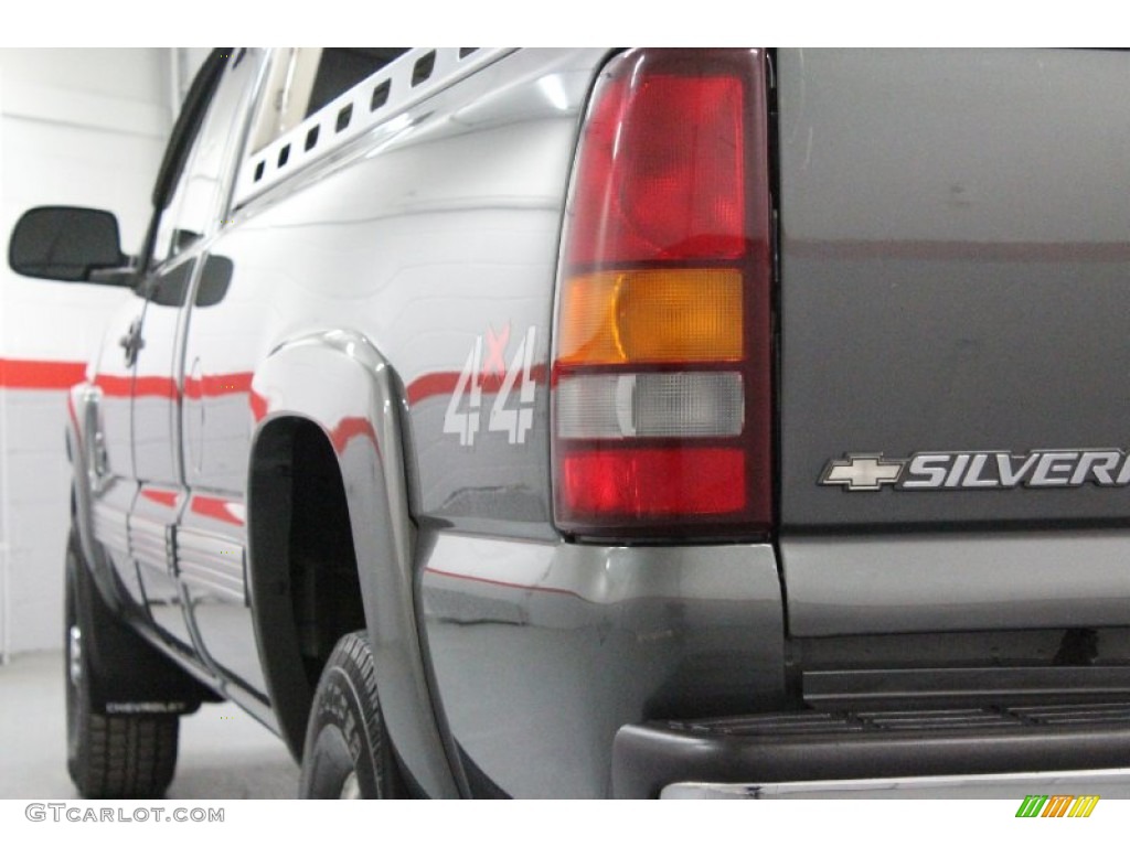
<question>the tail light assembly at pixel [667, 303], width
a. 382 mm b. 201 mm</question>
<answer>b</answer>
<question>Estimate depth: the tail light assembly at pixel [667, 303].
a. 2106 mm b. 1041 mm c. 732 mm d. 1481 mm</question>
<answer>a</answer>
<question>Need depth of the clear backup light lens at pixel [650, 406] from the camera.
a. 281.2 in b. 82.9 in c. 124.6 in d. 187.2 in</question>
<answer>b</answer>
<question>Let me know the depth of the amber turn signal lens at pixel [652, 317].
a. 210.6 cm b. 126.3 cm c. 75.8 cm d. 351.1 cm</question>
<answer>a</answer>
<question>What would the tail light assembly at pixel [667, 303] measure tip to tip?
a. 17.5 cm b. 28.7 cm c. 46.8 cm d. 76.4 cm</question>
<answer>c</answer>
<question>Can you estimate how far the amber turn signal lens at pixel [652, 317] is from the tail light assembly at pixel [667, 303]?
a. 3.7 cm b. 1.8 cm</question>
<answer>b</answer>
